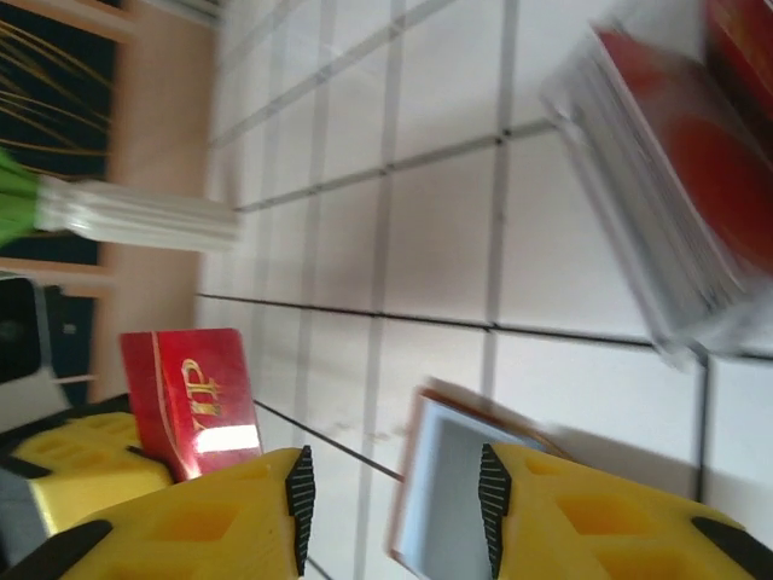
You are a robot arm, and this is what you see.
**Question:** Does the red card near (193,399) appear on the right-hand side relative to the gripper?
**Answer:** No.

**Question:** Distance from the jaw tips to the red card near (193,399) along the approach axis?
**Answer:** About 0.041 metres along the axis.

